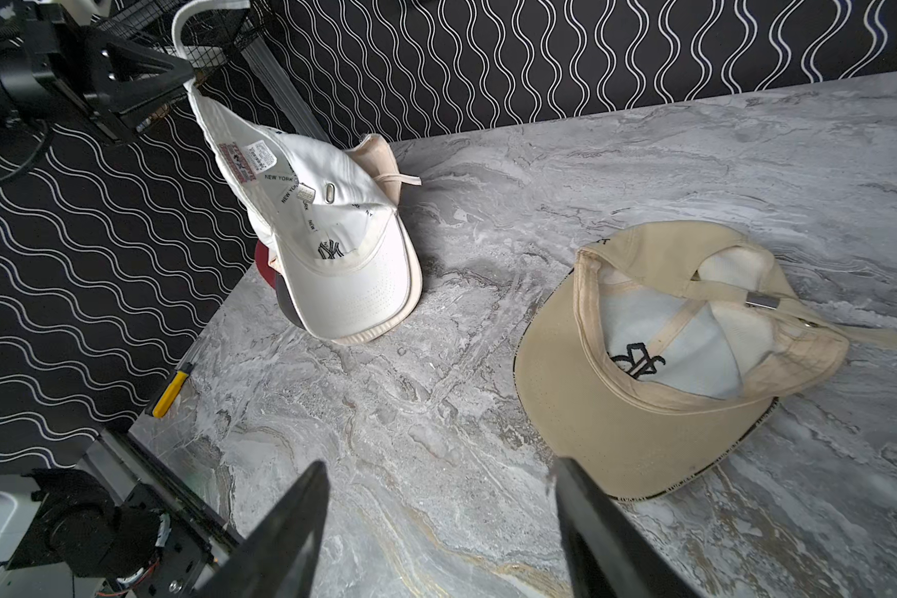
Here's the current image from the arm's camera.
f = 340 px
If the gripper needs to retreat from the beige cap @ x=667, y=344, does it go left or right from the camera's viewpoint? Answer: left
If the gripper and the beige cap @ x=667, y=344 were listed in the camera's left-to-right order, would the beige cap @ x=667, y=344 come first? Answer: no
